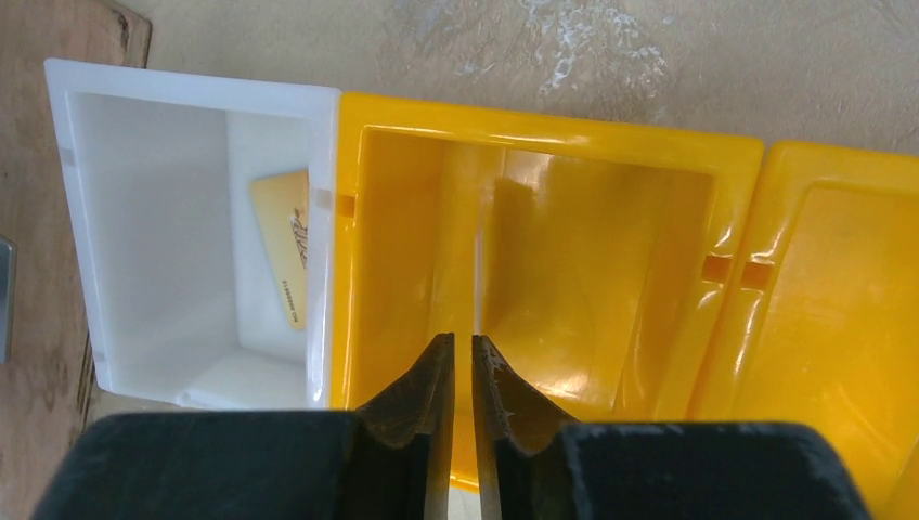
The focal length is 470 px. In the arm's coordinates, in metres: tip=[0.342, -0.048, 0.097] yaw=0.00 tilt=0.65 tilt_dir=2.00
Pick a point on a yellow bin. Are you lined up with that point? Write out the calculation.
Yellow bin: at (542, 119)
Going straight down, the gripper lands at: (514, 285)
Error right in the image ≈ 0.022 m
Error up in the image ≈ 0.070 m
Image right, in the arm's axes = (cos(yaw), sin(yaw)) = (cos(0.00), sin(0.00)) = (1.000, 0.000)
Image up, in the arm's axes = (-sin(yaw), cos(yaw)) = (0.000, 1.000)
Move = error right × image right + error up × image up = 0.022 × (1.000, 0.000) + 0.070 × (0.000, 1.000) = (0.022, 0.070) m
Target = tip + move = (0.342, -0.048) + (0.022, 0.070) = (0.364, 0.022) m
Distance to move = √(0.022² + 0.070²) = 0.073 m
Lined up (within 0.02 m)? 0.073 ≥ 0.02, so no
